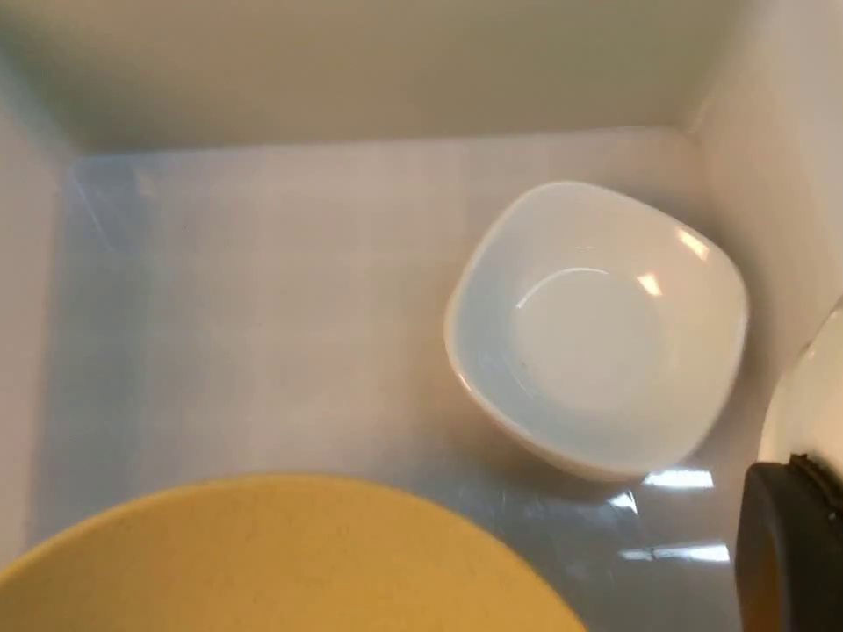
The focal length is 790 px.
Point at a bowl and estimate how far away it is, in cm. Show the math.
Position in the image: (599, 314)
Edges: (469, 263), (724, 401)
Size in the image = sqrt((724 - 469)^2 + (401 - 263)^2) = 290 px
Real size: about 12.7 cm
Distance = focal length * real size / size in the image = 790 * 12.7 / 290 = 34.6 cm
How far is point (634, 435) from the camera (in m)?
0.34
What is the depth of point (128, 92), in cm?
36.6
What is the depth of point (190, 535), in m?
0.23
